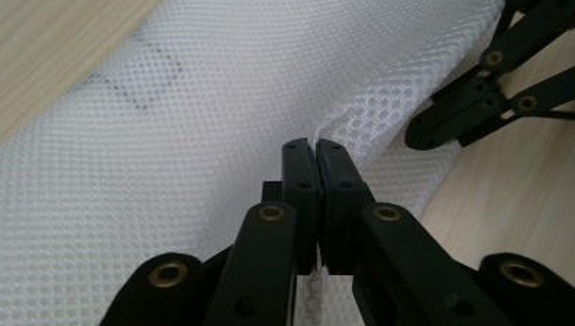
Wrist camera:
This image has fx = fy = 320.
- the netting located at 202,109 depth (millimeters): 174
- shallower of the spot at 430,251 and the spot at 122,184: spot at 430,251
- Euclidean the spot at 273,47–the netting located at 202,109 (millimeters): 57
